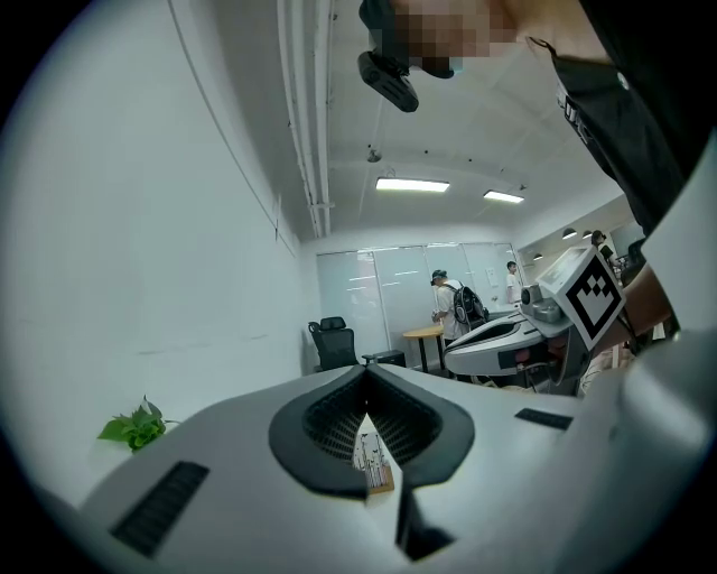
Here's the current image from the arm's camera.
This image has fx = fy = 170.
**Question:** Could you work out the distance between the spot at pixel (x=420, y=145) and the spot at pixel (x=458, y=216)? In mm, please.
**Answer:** about 1988 millimetres

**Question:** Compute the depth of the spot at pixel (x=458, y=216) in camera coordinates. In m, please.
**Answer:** about 3.599 metres

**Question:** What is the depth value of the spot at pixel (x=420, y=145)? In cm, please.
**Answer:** about 234.1 centimetres

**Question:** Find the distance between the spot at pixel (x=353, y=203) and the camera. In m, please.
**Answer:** about 3.243 metres

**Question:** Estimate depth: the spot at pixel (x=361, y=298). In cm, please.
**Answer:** about 293.1 centimetres

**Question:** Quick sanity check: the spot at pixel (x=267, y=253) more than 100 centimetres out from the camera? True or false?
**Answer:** true

